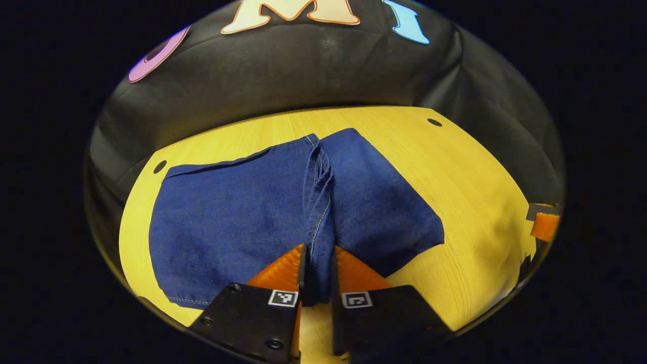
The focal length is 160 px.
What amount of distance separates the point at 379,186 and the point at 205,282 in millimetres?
219

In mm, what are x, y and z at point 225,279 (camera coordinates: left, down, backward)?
(92, 100, -106)

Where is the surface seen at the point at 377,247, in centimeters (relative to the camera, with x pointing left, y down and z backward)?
(-5.0, 6.5, -13.2)

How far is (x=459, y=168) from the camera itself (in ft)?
0.827

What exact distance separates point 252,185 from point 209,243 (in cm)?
9.7

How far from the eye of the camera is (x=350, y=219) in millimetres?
153

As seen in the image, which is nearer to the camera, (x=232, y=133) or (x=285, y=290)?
(x=285, y=290)

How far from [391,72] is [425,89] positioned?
173mm

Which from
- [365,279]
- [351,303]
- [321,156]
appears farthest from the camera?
[321,156]

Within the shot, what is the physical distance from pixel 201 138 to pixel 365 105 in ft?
1.519

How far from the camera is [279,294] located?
0.062 m

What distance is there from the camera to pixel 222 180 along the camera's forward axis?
0.198 metres

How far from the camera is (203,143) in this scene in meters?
0.293

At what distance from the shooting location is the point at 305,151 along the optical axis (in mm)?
226

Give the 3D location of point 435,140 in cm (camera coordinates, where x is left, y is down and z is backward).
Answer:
(-27.3, -12.3, -30.9)

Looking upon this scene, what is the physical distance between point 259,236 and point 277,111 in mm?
354

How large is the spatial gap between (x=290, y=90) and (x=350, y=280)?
41.0 cm

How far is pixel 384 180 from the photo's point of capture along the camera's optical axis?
0.580ft

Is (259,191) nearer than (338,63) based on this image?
Yes

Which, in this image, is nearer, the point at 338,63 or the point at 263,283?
the point at 263,283

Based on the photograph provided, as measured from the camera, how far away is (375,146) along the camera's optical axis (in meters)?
0.276

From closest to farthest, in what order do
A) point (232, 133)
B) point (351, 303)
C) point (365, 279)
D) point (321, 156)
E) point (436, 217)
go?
point (351, 303)
point (365, 279)
point (436, 217)
point (321, 156)
point (232, 133)

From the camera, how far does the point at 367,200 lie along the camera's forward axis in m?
0.163
